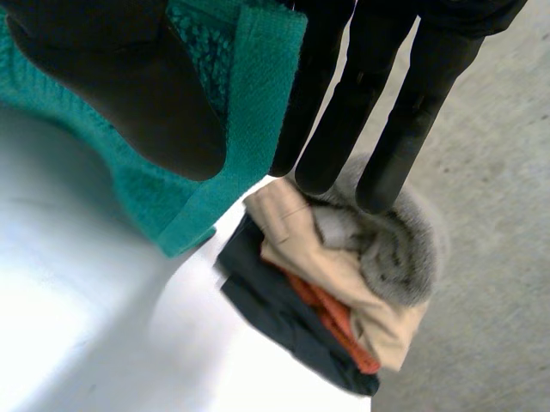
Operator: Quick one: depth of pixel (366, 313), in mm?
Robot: 327 mm
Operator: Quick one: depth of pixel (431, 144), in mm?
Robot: 670 mm
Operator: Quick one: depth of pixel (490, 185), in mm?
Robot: 667 mm
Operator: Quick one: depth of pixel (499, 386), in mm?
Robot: 830 mm
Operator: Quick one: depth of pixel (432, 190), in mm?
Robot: 704 mm
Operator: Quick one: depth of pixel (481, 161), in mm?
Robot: 656 mm
